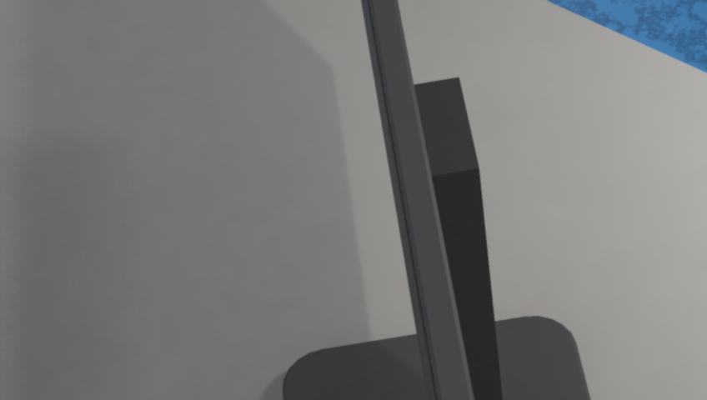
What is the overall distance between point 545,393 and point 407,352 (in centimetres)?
8.4

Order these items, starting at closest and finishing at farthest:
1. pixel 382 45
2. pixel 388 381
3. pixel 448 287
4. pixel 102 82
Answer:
1. pixel 448 287
2. pixel 382 45
3. pixel 388 381
4. pixel 102 82

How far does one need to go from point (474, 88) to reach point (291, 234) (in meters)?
0.169

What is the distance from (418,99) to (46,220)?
1.445 ft

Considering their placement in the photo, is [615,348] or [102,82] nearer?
[615,348]

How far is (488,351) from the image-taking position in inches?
29.27

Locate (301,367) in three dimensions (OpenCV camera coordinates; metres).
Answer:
(-0.030, 0.096, 0.941)

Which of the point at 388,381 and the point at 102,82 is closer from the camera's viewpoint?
the point at 388,381

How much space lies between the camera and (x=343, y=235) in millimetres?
1019

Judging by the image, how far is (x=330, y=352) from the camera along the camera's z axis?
0.945 m

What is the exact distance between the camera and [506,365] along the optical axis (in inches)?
36.34

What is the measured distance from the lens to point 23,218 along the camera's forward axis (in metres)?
1.065

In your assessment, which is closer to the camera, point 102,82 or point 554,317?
point 554,317

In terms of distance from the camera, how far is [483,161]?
1.048 meters

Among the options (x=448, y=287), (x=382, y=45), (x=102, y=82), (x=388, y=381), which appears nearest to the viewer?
(x=448, y=287)

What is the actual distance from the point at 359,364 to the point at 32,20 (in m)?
0.424

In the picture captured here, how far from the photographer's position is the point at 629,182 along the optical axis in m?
1.019

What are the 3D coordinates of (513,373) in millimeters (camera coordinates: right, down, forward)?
(90, 98, 919)

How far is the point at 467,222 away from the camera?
679mm

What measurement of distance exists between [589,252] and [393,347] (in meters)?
0.138

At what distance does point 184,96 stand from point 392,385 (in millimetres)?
302

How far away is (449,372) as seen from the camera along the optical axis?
37.0 cm

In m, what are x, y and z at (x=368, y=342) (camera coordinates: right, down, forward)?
(0.008, 0.082, 0.947)
